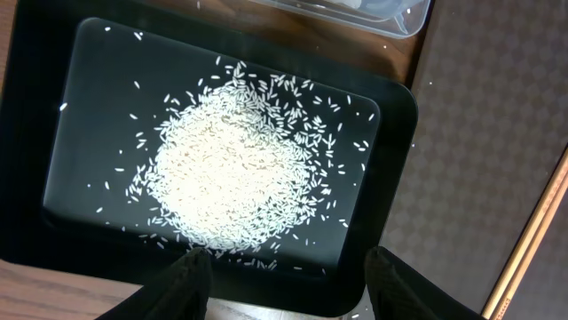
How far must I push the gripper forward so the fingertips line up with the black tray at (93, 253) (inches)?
Roughly 3.6 inches.
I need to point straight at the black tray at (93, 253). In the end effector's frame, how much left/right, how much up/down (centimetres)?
You'd move 14.6 centimetres left and 8.7 centimetres down.
